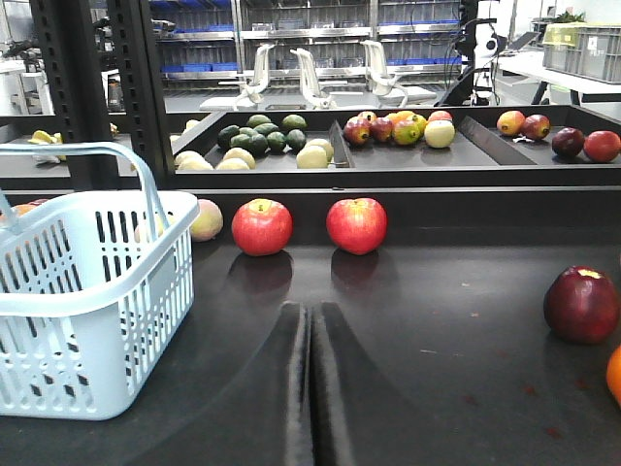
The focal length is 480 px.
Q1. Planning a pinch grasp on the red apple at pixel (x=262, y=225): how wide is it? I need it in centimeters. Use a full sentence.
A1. In reality, the red apple at pixel (x=262, y=225) is 9.7 cm wide.

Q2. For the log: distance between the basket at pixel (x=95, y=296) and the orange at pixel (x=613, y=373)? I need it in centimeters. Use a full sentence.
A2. Going straight from the basket at pixel (x=95, y=296) to the orange at pixel (x=613, y=373) covers 47.3 cm.

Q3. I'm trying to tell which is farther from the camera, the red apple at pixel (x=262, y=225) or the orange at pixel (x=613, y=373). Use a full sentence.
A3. Between the red apple at pixel (x=262, y=225) and the orange at pixel (x=613, y=373), the one lying at greater depth is the red apple.

